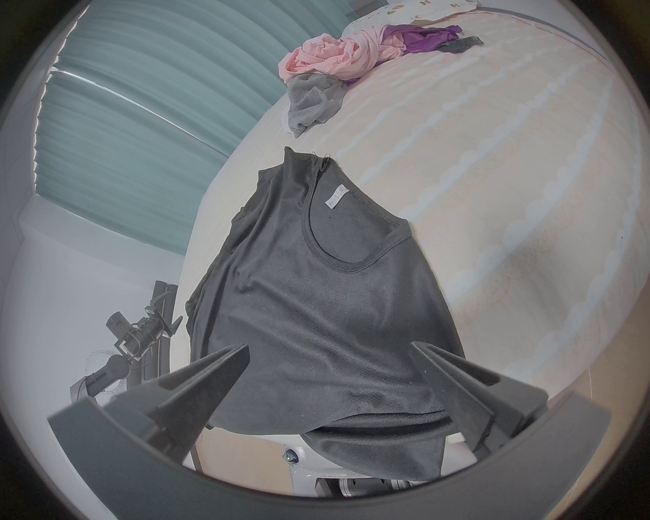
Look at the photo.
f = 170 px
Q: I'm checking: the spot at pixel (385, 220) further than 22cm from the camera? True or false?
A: false
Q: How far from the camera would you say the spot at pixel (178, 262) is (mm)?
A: 1980mm
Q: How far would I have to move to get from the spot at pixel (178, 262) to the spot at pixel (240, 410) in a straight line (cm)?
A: 260.5cm
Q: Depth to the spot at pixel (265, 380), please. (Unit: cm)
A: 18.4cm
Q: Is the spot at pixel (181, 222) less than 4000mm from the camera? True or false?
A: true
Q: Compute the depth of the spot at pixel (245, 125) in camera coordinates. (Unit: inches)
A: 44.5in
